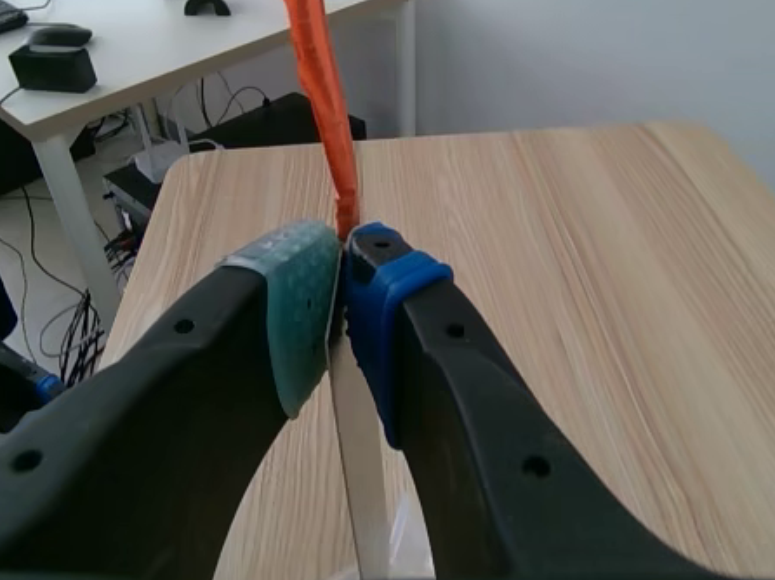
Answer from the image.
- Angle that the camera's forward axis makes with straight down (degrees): 47
